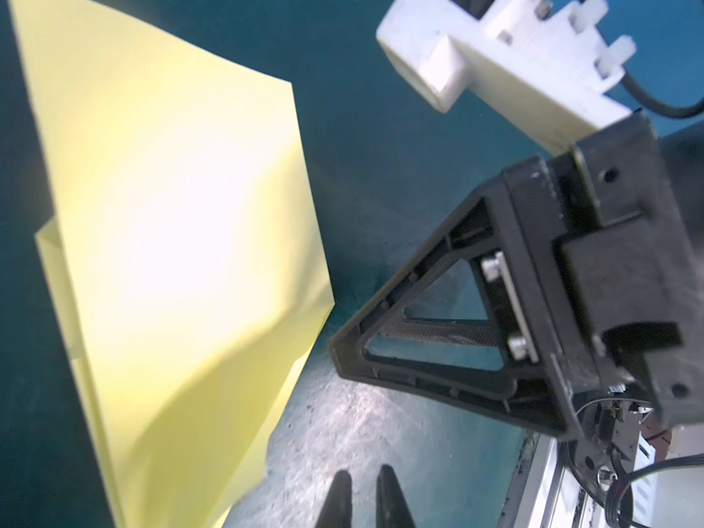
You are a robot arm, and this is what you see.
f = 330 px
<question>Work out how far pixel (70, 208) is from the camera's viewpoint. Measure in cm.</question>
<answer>12.6 centimetres.</answer>
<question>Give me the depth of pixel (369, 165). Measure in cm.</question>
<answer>19.6 centimetres.</answer>
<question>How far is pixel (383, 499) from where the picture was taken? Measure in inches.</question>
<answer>3.0 inches.</answer>
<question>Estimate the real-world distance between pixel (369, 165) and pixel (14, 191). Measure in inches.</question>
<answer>6.1 inches.</answer>
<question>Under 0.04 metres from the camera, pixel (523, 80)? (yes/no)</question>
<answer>No.</answer>
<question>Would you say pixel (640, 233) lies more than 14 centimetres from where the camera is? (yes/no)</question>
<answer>No.</answer>
